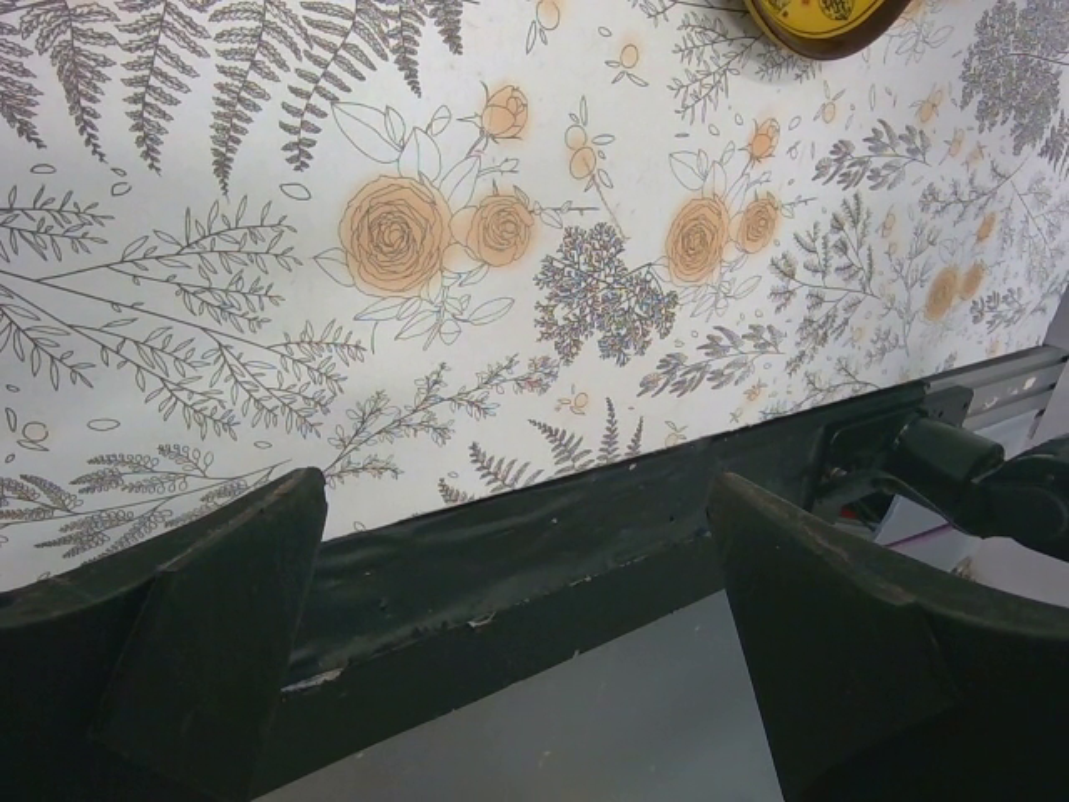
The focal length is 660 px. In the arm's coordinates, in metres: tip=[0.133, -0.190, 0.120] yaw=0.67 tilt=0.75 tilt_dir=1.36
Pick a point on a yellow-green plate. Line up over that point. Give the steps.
Yellow-green plate: pixel (814, 29)
Going straight down, the gripper lands at: (343, 356)
Gap right in the image ≈ 0.211 m
Gap up in the image ≈ 0.111 m
Image right, in the arm's axes = (cos(yaw), sin(yaw)) = (cos(0.67), sin(0.67)) = (0.784, 0.621)
Image up, in the arm's axes = (-sin(yaw), cos(yaw)) = (-0.621, 0.784)
Move = gap right * image right + gap up * image up = 0.211 * (0.784, 0.621) + 0.111 * (-0.621, 0.784) = (0.096, 0.218) m
Target = tip + move = (0.133, -0.190) + (0.096, 0.218) = (0.229, 0.028) m
Distance to move = sqrt(0.096^2 + 0.218^2) = 0.238 m
Lined up to begin with (within 0.02 m)? 0.238 >= 0.02, so no
